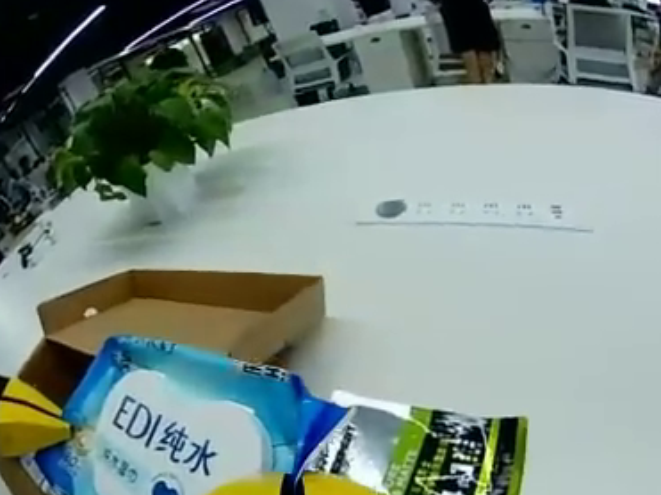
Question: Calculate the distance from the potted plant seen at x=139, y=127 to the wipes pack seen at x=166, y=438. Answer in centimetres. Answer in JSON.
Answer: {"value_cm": 58.3}

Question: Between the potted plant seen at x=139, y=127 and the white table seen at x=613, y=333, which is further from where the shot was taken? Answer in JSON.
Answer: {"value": "potted plant"}

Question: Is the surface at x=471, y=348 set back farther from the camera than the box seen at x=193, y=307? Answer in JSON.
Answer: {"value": false}

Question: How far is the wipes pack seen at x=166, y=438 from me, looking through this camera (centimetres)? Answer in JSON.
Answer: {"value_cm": 13.3}

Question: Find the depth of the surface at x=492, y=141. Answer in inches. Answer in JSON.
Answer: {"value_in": 22.3}

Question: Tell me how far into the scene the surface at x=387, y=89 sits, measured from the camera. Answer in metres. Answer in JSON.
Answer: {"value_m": 2.919}

